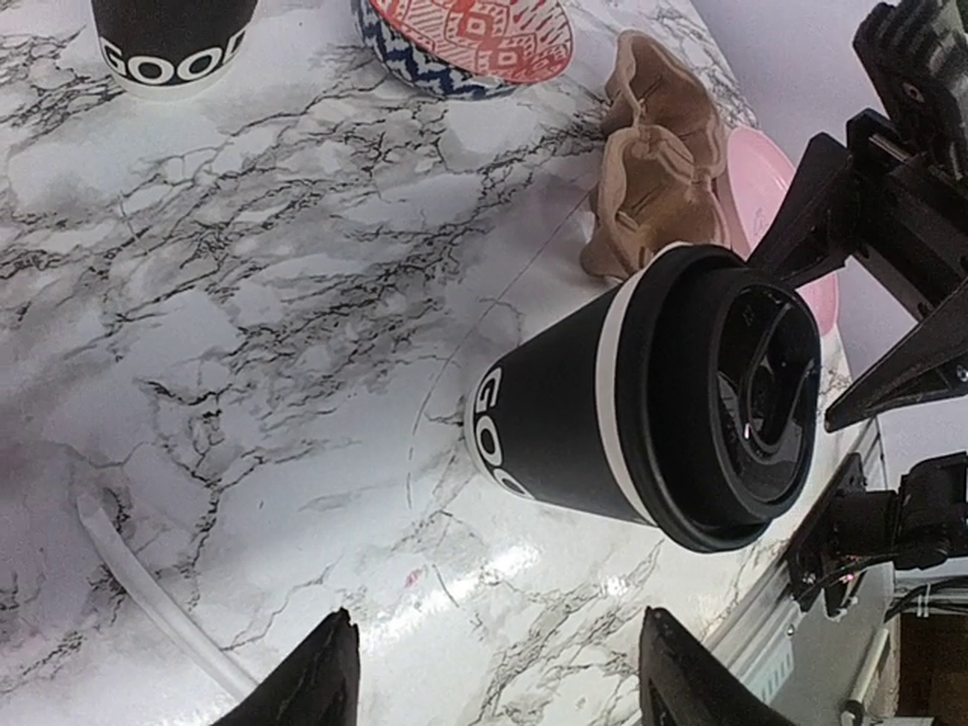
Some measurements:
Input: With pixel columns counted from the left edge, is the brown cup carrier at (654, 200)'s column minus the centre column positive or negative?
Output: positive
Input: Would pushing the brown cup carrier at (654, 200) toward the gripper mean moving it rightward in the camera's view?
Output: no
